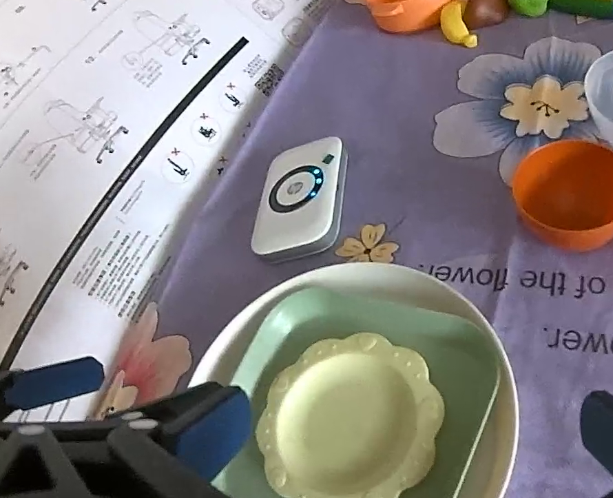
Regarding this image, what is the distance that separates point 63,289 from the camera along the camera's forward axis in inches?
15.72

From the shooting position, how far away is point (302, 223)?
1.091 ft

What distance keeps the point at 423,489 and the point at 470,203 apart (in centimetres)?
17.3

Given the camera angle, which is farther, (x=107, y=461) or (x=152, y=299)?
(x=152, y=299)

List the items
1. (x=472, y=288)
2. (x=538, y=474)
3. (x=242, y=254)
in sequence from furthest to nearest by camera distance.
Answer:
(x=242, y=254) > (x=472, y=288) > (x=538, y=474)

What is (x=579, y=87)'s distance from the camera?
0.316 meters

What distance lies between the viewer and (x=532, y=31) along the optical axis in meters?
0.375

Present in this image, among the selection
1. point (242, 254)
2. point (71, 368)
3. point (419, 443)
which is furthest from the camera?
point (242, 254)

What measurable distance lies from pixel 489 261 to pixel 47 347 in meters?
0.348

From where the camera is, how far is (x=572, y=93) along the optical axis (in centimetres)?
31.5

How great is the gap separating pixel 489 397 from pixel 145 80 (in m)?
0.423

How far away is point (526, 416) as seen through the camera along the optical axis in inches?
8.31

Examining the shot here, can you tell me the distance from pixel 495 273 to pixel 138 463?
0.753 feet

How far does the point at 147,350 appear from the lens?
1.201 feet

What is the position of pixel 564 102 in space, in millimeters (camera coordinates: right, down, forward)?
(175, -106, 313)

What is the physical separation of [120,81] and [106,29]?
0.215 feet

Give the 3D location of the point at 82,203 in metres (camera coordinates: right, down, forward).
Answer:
(-0.200, -0.041, 0.421)

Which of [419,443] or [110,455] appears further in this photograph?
[419,443]

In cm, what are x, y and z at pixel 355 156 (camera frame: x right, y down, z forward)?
(3.5, -6.8, 37.3)

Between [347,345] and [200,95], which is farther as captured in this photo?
[200,95]

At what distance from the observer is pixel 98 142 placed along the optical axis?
0.438 m

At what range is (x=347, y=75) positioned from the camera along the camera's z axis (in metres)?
0.440

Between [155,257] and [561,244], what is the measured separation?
33.1 centimetres
